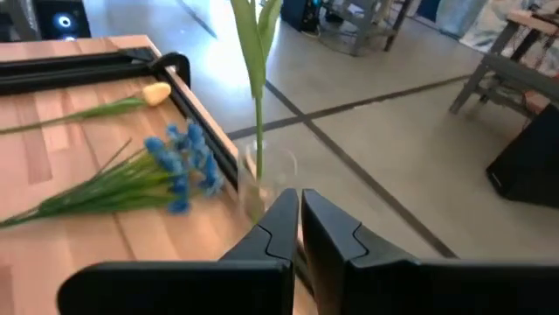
1. Could you estimate how much farther the surface at (521, 91) is from the camera than the surface at (20, 227)? Use feet. Return JSON.
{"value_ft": 6.2}
2. Could you estimate how much farther the surface at (420, 226) is from the camera than the surface at (98, 170)? Use feet. Return JSON.
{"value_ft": 3.6}
3. Could you estimate how much farther the surface at (452, 99) is from the camera than the surface at (70, 218)? Use feet. Return JSON.
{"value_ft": 7.7}
